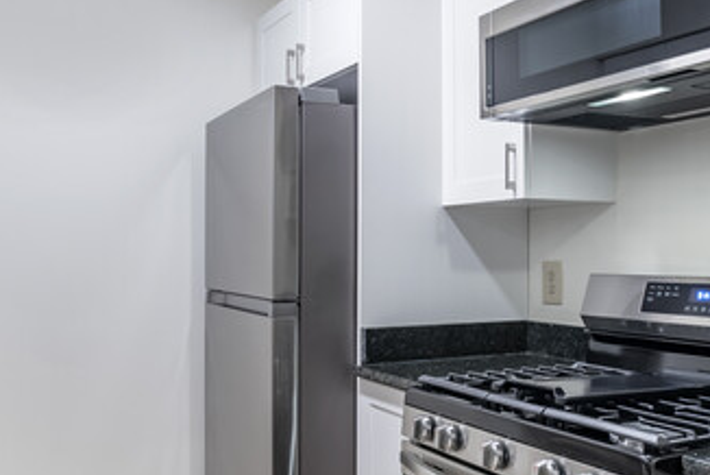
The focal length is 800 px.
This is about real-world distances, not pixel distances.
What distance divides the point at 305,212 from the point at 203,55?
1.08m

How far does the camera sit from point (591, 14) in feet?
5.91

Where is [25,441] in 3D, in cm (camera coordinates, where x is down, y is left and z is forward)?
(72, 116, 276)

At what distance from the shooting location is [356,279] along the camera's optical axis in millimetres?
2409

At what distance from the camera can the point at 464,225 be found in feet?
8.42

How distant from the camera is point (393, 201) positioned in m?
2.44

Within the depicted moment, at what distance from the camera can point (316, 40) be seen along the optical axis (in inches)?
107

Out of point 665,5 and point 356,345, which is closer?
point 665,5

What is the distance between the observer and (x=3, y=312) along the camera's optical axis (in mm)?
2754

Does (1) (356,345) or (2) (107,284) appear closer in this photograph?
(1) (356,345)

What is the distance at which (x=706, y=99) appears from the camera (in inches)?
73.3

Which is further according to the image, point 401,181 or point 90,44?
point 90,44

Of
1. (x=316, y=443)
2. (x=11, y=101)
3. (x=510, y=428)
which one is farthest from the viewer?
(x=11, y=101)

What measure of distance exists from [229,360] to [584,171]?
1.28 meters

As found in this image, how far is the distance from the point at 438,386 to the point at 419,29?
1.16 meters

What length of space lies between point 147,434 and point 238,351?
0.65m

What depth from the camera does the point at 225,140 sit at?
2737mm

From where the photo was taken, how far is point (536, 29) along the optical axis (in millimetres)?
1955

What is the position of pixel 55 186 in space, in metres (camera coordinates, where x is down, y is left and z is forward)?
(-0.18, 1.06, 2.85)

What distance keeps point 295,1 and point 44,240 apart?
122 centimetres

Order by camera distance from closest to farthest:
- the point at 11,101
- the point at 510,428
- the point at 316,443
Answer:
the point at 510,428 → the point at 316,443 → the point at 11,101

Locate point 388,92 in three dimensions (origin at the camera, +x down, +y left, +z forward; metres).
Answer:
(-0.43, -0.10, 2.45)

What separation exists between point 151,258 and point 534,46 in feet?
5.40
